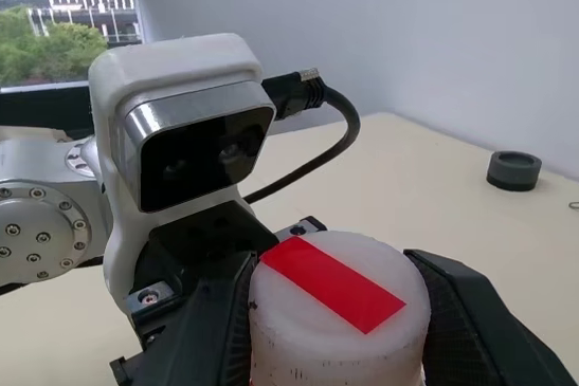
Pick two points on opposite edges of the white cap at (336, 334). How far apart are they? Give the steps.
True span ≈ 3.5 cm
Edge pixels: (251, 334), (426, 334)
Span in the image = 426 - 251 = 175 px
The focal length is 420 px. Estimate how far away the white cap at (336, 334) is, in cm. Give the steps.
Depth = focal length × true span / span in the image = 420 × 3.5 / 175 = 8.4 cm
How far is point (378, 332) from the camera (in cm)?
7.9
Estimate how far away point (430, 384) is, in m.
0.09
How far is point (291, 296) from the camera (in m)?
0.09
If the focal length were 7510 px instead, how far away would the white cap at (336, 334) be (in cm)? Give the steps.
Depth = focal length × true span / span in the image = 7510 × 3.5 / 175 = 150.2 cm
